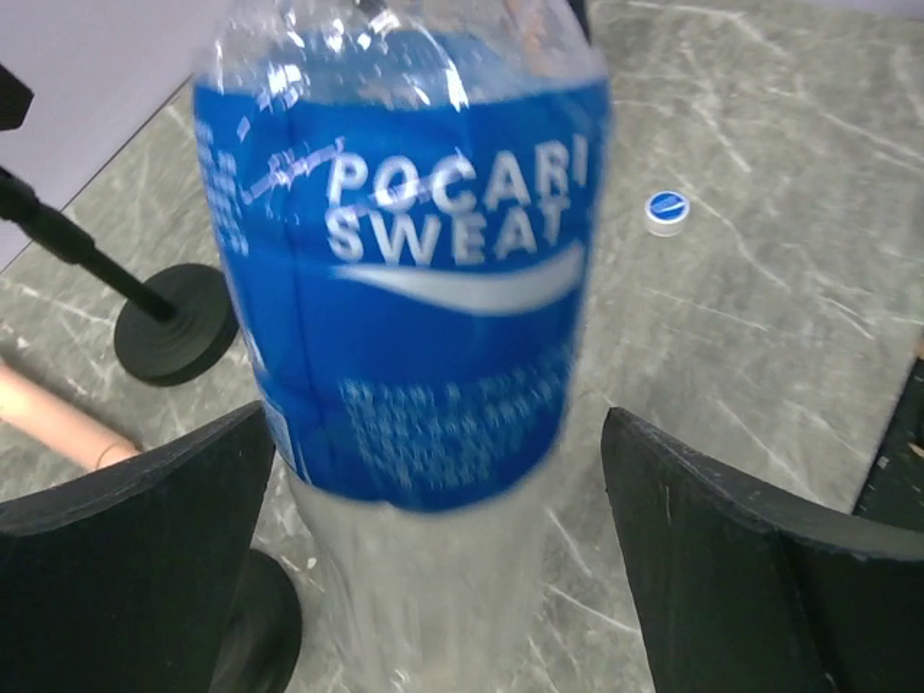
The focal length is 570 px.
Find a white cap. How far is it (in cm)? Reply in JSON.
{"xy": [669, 205], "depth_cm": 40.9}
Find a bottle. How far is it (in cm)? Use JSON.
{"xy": [402, 152], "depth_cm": 6.4}
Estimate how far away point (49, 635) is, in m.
0.07
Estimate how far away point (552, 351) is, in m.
0.09
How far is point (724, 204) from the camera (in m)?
0.41
